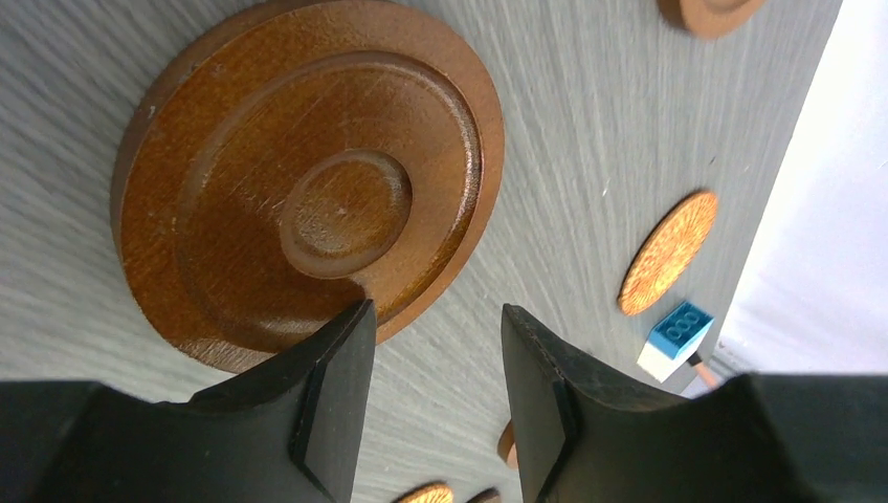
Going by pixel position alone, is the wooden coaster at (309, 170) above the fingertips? Yes.
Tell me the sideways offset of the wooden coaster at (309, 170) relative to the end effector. Maybe 1.2 inches to the left.
